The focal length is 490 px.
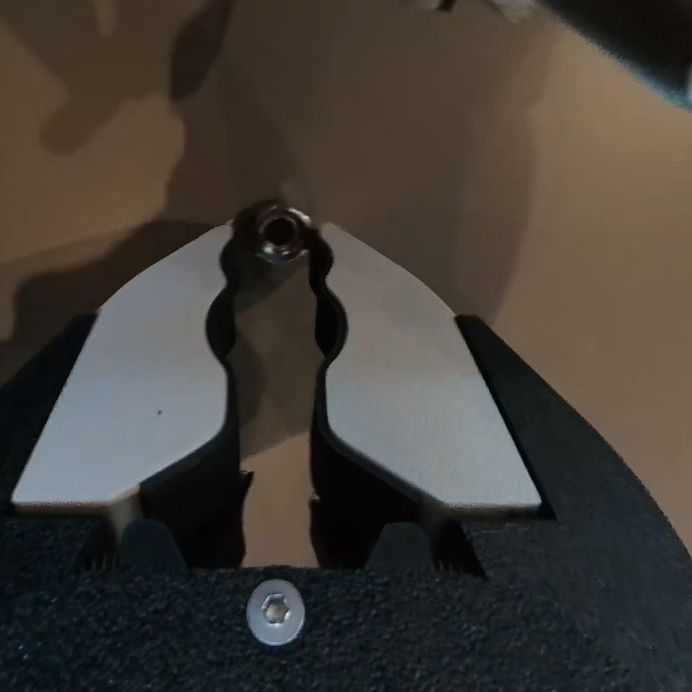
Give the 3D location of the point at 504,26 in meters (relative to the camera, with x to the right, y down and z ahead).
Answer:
(0.041, -0.086, 0.127)

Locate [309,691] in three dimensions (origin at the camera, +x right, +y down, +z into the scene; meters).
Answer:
(-0.004, 0.029, 0.048)

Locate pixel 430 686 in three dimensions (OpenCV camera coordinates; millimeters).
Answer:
(6, 29, 50)

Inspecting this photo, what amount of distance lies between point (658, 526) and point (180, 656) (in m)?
0.056

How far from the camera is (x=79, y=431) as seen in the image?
69 millimetres

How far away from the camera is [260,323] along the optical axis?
15.6 cm

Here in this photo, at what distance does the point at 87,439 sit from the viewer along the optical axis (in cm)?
6.8

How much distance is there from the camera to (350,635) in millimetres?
52

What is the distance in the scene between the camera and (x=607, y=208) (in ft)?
0.514

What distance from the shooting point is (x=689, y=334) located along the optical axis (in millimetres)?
183

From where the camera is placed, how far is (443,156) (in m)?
0.141

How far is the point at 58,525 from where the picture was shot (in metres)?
0.059

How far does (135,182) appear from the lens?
12.9 centimetres
